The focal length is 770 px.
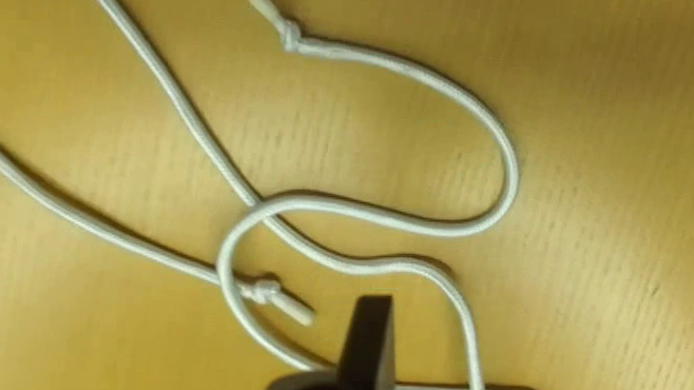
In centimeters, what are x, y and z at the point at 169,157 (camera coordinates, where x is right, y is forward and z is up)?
(-7.3, 33.7, 1.5)

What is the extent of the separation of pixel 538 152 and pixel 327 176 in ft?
0.296

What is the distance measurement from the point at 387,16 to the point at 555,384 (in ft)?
0.593

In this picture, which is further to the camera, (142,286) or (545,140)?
(142,286)

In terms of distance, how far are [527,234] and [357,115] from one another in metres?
0.090

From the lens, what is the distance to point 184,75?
1.075 feet

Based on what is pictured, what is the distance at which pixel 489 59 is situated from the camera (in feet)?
1.031

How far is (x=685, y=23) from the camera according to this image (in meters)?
0.303

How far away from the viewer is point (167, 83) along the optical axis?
32.7 centimetres

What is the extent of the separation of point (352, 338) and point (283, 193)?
0.207 metres

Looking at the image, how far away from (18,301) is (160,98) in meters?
0.111

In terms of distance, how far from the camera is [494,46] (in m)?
0.313

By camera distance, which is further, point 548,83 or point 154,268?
point 154,268

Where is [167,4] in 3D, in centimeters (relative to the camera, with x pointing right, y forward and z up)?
(-7.0, 32.2, 7.5)

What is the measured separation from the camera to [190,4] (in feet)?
1.054

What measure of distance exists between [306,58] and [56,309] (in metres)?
0.156

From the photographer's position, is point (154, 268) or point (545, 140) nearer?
point (545, 140)

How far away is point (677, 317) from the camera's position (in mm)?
332

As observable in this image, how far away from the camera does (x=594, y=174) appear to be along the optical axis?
12.64 inches

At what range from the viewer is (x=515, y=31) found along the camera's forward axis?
311 mm

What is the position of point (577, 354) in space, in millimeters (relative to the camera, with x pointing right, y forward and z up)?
(105, 341, -73)
